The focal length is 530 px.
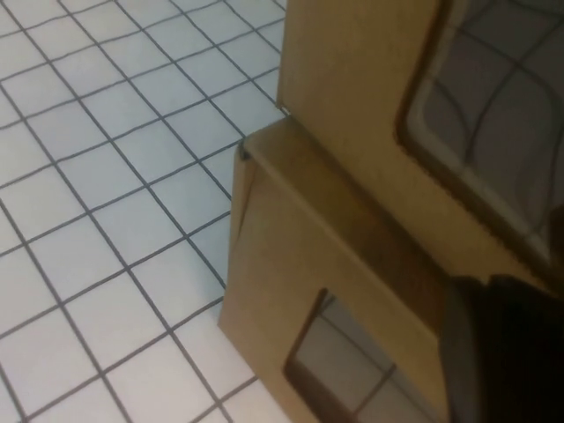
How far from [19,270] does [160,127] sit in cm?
15.1

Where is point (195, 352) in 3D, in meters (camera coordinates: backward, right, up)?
(-0.307, -0.046, -0.078)

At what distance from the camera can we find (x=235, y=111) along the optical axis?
43.4cm

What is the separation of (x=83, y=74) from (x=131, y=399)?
28.2cm

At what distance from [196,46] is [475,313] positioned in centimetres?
43.9

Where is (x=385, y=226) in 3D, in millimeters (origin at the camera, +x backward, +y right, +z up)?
(-171, 35, -3)

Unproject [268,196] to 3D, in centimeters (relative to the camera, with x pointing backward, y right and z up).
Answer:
(-20.3, -0.2, 0.8)

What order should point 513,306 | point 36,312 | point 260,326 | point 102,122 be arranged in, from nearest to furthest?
point 513,306 < point 260,326 < point 36,312 < point 102,122

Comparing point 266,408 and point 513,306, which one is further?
point 266,408

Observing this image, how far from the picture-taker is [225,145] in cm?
41.0

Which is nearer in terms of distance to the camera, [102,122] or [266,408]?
[266,408]

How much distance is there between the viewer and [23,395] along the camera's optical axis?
285 millimetres

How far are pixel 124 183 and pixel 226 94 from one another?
124 mm

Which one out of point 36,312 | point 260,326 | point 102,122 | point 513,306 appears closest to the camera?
point 513,306

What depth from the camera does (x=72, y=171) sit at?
0.381 metres

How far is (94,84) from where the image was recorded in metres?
0.441

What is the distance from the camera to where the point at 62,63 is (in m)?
0.455

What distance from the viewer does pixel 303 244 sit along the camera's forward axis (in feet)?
0.644

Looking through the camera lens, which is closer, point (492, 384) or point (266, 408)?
point (492, 384)

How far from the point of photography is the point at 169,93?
1.446 feet

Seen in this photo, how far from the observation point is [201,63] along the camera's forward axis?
469 mm

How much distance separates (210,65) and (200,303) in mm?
234

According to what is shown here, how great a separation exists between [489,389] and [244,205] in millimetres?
163
